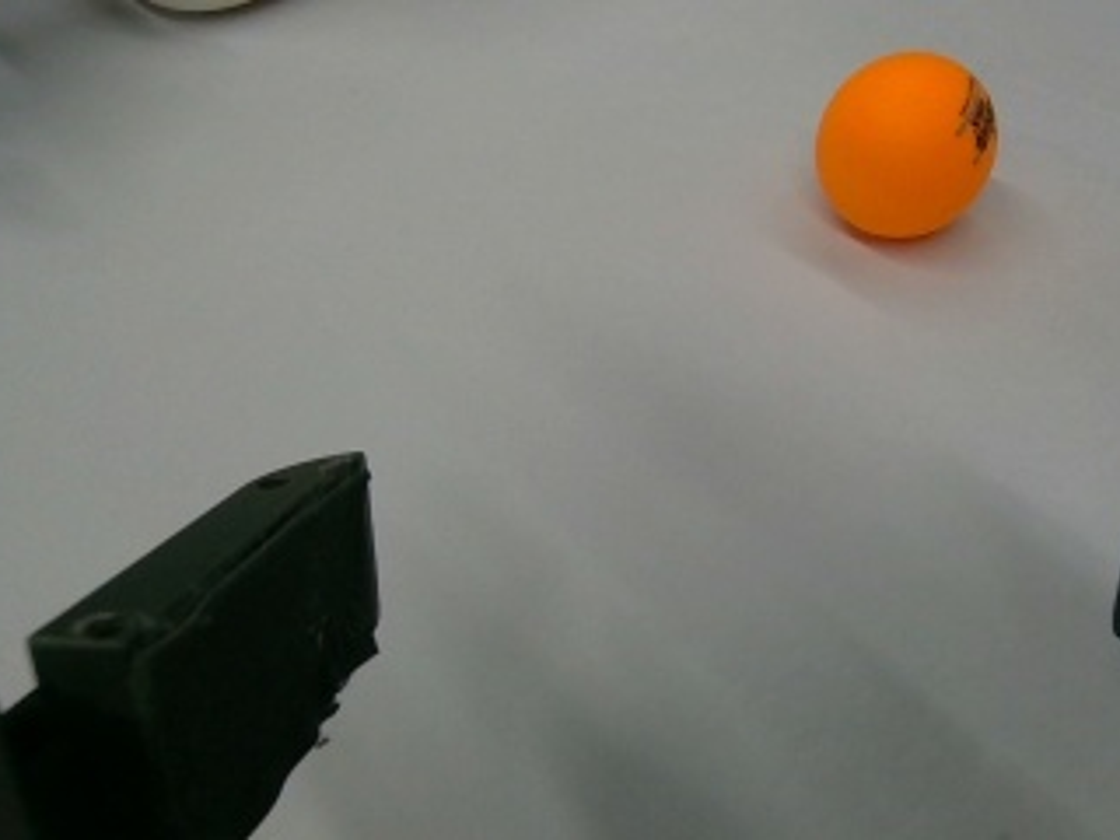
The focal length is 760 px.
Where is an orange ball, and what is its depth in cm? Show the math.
Pixel: (908, 131)
Edge pixels: (906, 54), (906, 236)
Apparent size = 236 − 54 = 182 px
Real size ≈ 3.9 cm
Depth = focal length × real size / apparent size = 760 × 3.9 / 182 = 16.3 cm
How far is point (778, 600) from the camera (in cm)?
13.3
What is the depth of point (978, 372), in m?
0.159
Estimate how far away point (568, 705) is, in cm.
12.5
